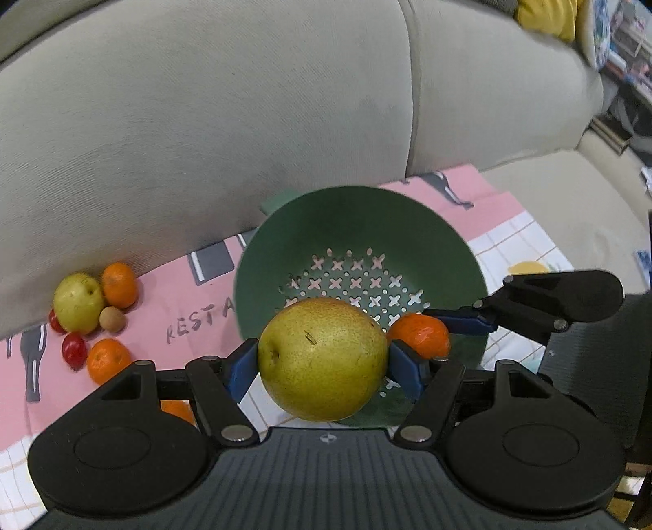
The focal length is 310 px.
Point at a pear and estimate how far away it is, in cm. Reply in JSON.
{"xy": [323, 359], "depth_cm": 11.7}
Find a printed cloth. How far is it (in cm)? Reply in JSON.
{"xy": [505, 212], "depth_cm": 35.4}
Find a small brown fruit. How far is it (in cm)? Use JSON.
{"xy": [111, 318], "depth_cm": 24.0}
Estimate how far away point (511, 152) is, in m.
0.494
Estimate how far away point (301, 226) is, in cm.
25.2
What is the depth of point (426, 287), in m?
0.274
